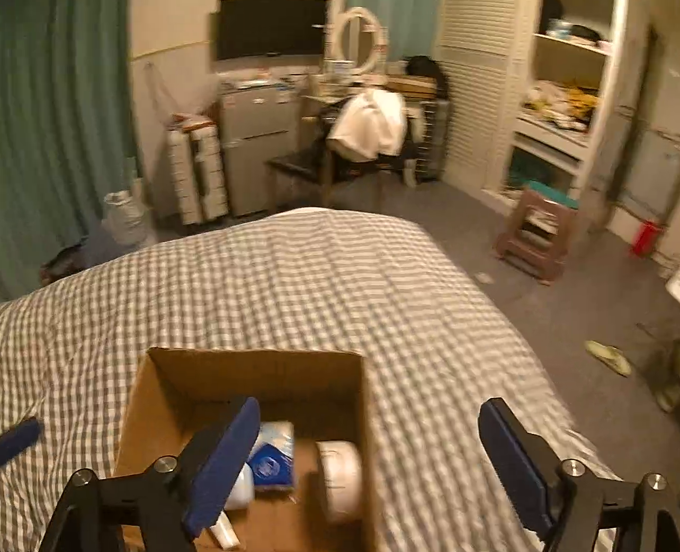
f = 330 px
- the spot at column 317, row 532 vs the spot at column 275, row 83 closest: spot at column 317, row 532
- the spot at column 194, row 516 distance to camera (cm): 6
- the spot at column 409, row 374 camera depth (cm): 40
